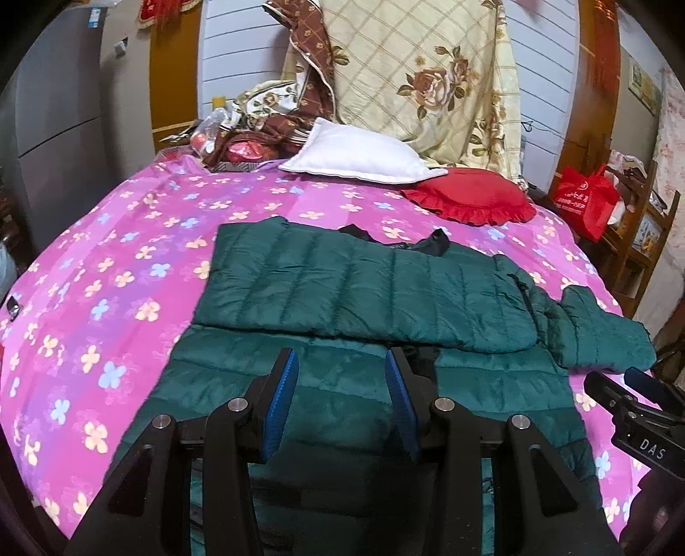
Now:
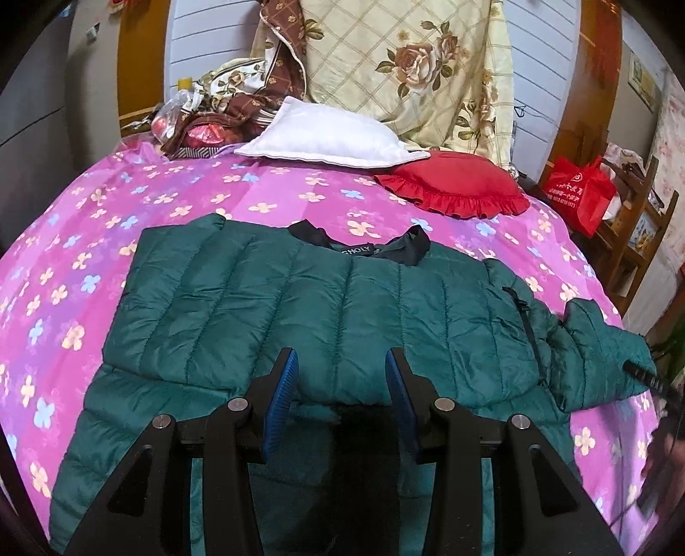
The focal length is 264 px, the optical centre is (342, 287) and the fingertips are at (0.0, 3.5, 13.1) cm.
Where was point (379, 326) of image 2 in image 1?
[418, 291]
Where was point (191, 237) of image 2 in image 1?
[267, 231]
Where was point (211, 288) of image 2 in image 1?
[293, 266]
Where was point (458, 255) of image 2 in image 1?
[472, 252]
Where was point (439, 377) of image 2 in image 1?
[461, 326]
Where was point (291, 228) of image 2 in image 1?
[342, 230]
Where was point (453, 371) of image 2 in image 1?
[470, 325]
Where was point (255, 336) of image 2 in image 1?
[333, 295]
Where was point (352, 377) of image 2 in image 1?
[404, 320]
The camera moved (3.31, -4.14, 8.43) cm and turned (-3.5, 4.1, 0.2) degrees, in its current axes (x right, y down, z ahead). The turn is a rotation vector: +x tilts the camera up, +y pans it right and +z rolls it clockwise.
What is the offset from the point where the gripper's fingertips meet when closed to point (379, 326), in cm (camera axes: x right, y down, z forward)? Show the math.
Match in image 1: (418, 291)
Lens distortion: small
With the camera's turn undone = (418, 291) rotated by (3.5, -4.1, -0.2) degrees = (398, 275)
Parallax in y = 275 - 326 = -51 px
Pixels from centre = 275 - 287 = -12 px
Depth = (focal length × move down - pixels from centre × move ahead) / parallax = (264 × (-4.14) - (-12) × 8.43) / (-51) = (-1092.96 - (-101.16)) / (-51) = -991.8 / (-51) = 19.4 cm
Right of the camera ≈ 2.8 cm
Down from the camera ≈ 3.0 cm
From the fingertips = (right, down, depth) - fingertips = (2.8, 3.0, 19.4) - (0.0, 3.5, 13.1) = (2.8, -0.5, 6.3) cm
Is that point where the fingertips would close? no
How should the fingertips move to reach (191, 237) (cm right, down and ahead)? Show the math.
Match in image 1: (267, 231)
Lens distortion: too large to triangulate
Depth ≈ 23.5 cm
Right of the camera ≈ -15.5 cm
Down from the camera ≈ -5.1 cm
From the fingertips = (right, down, depth) - fingertips = (-15.5, -5.1, 23.5) - (0.0, 3.5, 13.1) = (-15.5, -8.6, 10.4) cm
Is that point where the fingertips would close? no
